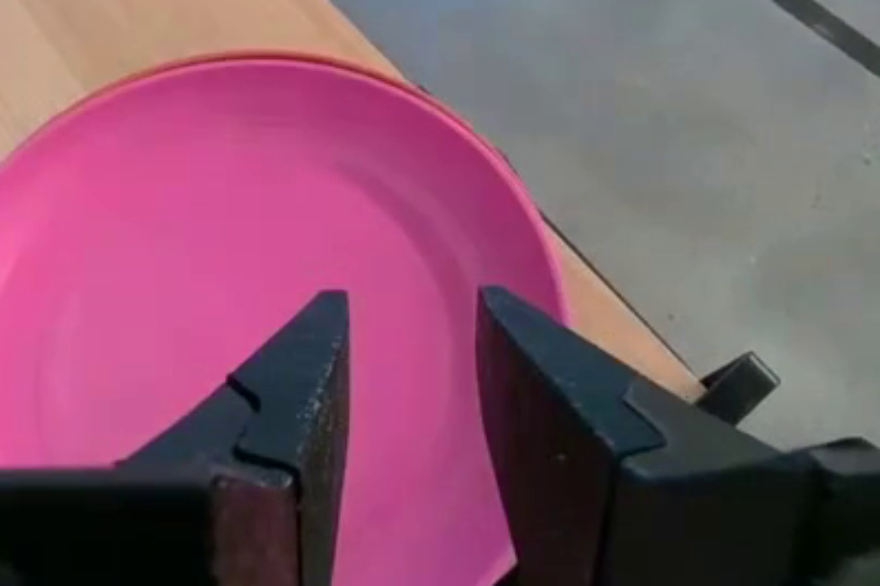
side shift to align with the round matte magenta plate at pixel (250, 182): 4 centimeters to the left
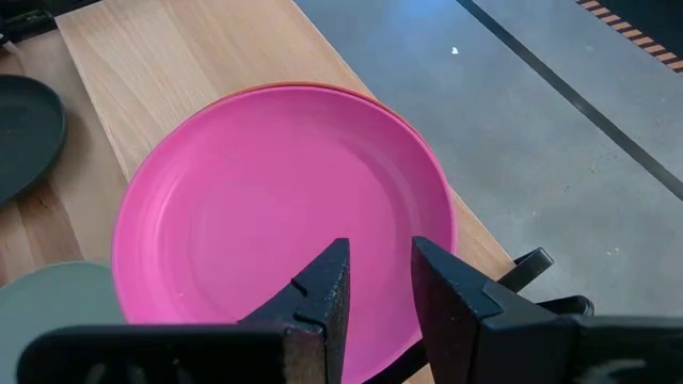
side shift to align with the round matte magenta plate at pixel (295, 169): 5 centimeters to the left
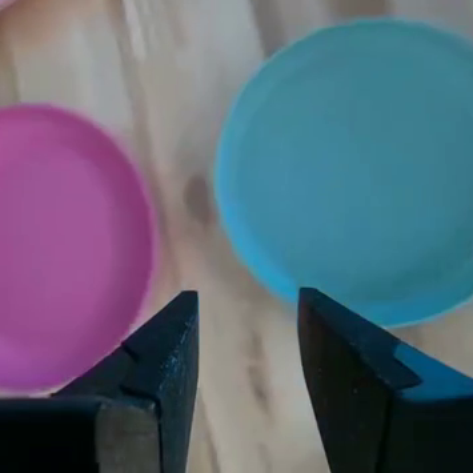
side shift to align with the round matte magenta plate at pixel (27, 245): 14 centimeters to the left
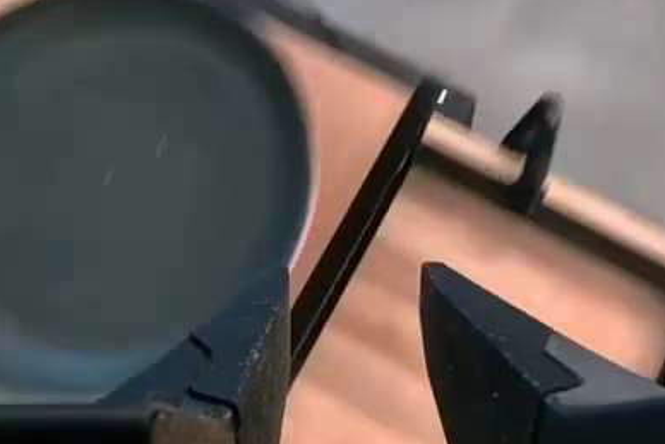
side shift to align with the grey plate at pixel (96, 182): 11 centimeters to the left
